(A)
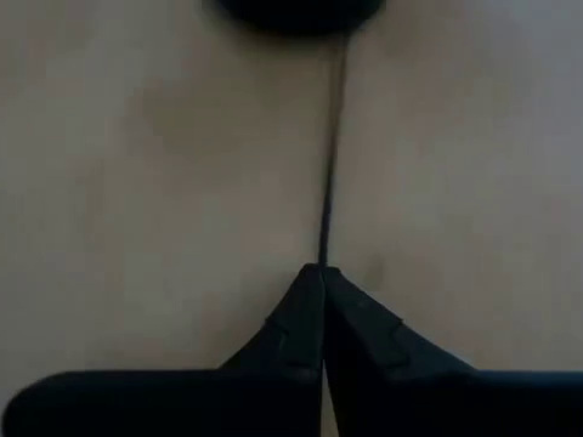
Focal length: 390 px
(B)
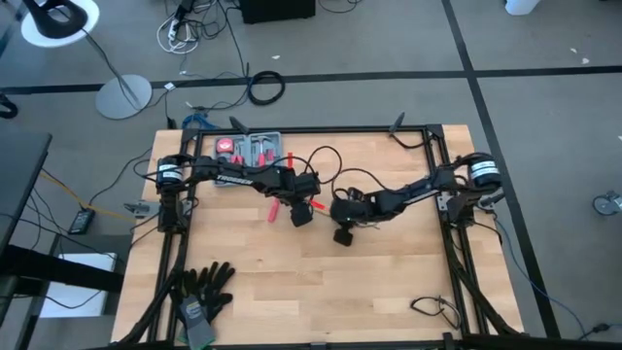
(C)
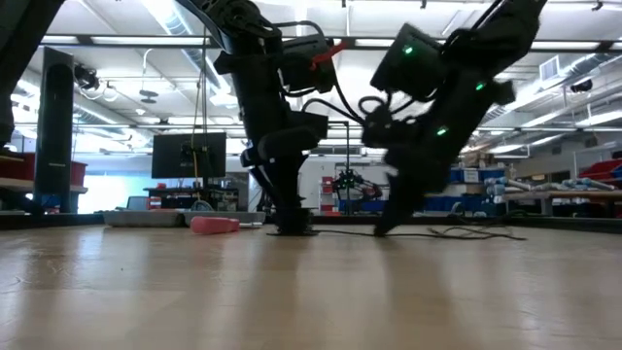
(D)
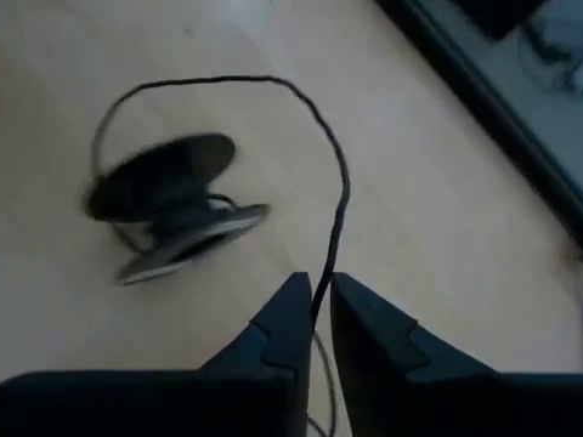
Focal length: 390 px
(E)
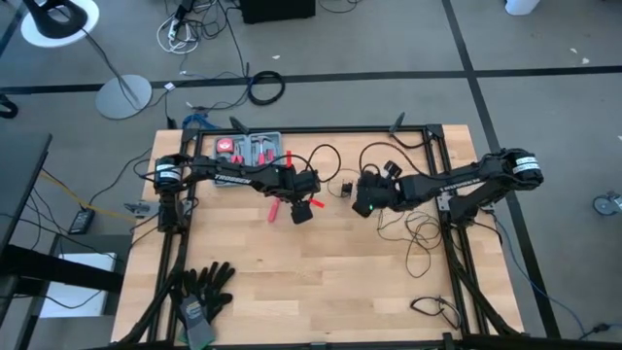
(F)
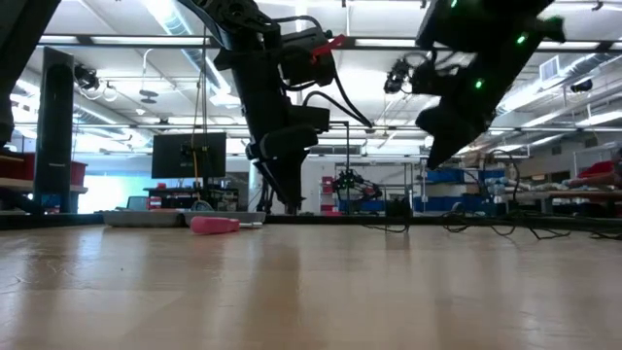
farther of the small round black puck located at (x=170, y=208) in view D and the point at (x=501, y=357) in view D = the point at (x=501, y=357) in view D
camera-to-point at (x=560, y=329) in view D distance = 10.9 in
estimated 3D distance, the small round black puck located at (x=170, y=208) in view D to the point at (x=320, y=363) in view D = 4.4 in
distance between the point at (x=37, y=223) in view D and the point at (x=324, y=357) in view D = 6.0 in
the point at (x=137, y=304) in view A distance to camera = 3.6 in
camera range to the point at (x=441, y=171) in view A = 4.0 in
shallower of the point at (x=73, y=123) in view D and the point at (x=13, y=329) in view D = the point at (x=13, y=329) in view D
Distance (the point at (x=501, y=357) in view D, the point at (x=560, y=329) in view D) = 2.5 in
